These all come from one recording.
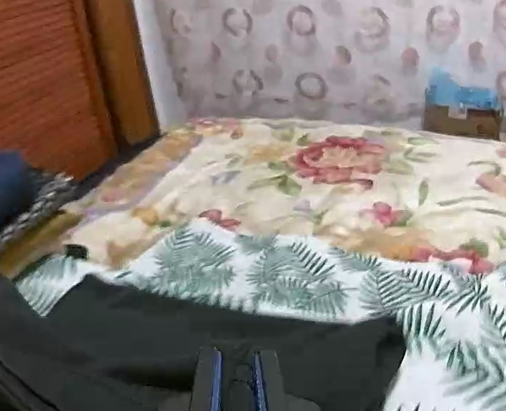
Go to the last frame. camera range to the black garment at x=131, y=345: 0.30 m
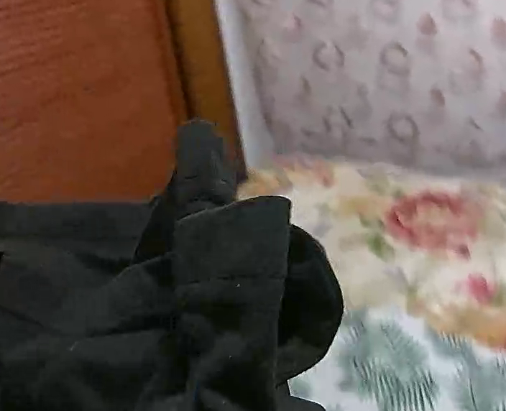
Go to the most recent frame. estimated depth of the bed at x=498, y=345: 0.65 m
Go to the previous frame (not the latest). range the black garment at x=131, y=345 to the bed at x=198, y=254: 0.54 m
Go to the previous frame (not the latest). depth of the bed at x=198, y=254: 0.84 m
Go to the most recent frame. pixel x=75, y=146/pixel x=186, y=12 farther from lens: Pixel x=186, y=12
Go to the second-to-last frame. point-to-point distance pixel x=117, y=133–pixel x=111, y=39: 0.32 m
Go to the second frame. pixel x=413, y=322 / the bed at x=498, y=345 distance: 0.16 m
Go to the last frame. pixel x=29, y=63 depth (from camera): 0.89 m
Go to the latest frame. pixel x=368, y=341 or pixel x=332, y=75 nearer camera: Pixel x=368, y=341
